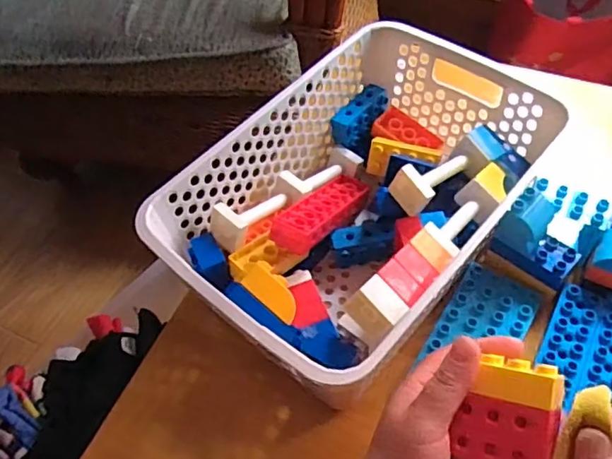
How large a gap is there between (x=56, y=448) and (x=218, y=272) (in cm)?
29.1

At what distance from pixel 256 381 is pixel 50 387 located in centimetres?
34.8

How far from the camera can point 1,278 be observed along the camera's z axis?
1.085 meters

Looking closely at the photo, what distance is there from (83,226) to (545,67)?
3.257ft

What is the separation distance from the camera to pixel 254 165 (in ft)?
1.583

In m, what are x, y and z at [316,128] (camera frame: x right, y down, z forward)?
(0.010, -0.094, 0.525)

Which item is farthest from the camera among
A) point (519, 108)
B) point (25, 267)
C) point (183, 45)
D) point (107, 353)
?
point (25, 267)

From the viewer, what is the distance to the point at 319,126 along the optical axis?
52.7 centimetres

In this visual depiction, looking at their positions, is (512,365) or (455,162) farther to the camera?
(455,162)

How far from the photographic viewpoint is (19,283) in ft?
3.536

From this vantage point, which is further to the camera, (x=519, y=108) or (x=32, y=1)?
(x=32, y=1)

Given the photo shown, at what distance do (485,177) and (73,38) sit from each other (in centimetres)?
67.9

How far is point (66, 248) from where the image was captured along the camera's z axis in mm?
1146

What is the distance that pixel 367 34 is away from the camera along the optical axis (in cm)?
51.8

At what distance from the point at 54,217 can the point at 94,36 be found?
1.470 feet

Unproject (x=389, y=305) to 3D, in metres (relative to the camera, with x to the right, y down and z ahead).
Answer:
(0.054, 0.049, 0.365)

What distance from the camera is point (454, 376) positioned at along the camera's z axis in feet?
1.092

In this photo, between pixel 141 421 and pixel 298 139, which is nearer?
pixel 141 421

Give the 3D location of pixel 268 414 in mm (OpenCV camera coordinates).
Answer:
(-29, 141, 432)

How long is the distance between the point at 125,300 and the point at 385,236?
0.431 meters

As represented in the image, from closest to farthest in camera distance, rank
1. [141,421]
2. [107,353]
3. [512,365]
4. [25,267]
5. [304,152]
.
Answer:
[512,365] → [141,421] → [304,152] → [107,353] → [25,267]

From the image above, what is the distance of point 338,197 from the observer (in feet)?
1.648

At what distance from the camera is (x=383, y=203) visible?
1.528 feet
